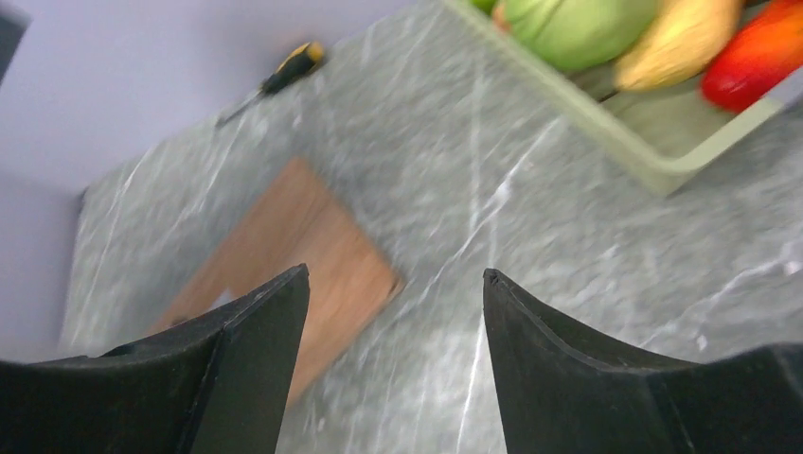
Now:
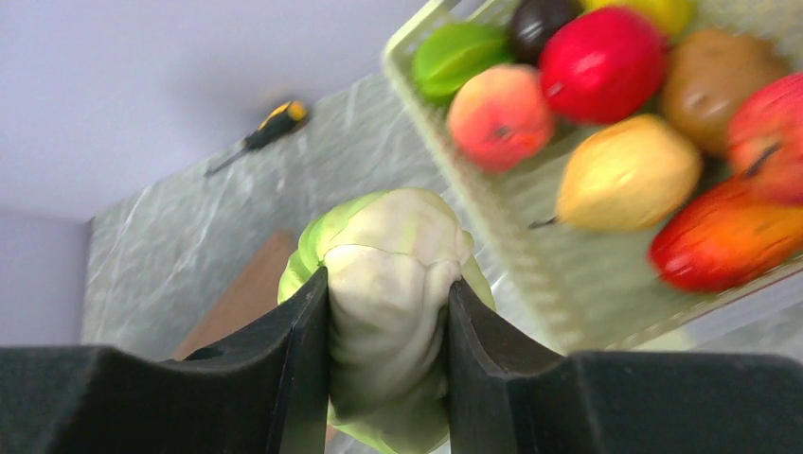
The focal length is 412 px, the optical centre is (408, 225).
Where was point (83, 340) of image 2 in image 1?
[70, 306]
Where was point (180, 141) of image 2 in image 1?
[194, 90]
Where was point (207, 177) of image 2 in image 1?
[218, 128]
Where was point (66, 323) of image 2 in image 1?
[49, 297]
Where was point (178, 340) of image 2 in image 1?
[182, 282]
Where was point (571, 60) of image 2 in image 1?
out of view
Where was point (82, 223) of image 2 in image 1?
[74, 196]
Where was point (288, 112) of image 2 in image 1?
[307, 51]
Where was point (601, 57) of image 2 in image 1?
out of view
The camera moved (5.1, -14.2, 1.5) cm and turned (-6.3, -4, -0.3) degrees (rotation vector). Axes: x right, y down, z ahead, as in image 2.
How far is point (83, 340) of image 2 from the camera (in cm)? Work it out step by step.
In image 1: (70, 306)
Lens distortion: small
Without the rotation = (70, 306) rotated by (6.3, 4, 0.3) degrees = (120, 255)
Disparity in y = 255 − 340 = -85 px
Pixels from centre = 255 − 225 = 30 px
Depth = (focal length × move down − pixels from centre × move ahead) ÷ disparity = (412 × (-14.2) − 30 × 1.5) ÷ (-85) = (-5850.4 − 45) ÷ (-85) = -5895.4 ÷ (-85) = 69.4 cm
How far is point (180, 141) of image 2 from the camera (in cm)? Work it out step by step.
In image 1: (194, 90)
Lens distortion: small
Without the rotation = (194, 90) rotated by (6.3, 4, 0.3) degrees = (222, 42)
Disparity in y = 42 − 141 = -99 px
Pixels from centre = 42 − 225 = -183 px
Depth = (focal length × move down − pixels from centre × move ahead) ÷ disparity = (412 × (-14.2) − (-183) × 1.5) ÷ (-99) = (-5850.4 − (-274.5)) ÷ (-99) = -5575.9 ÷ (-99) = 56.3 cm
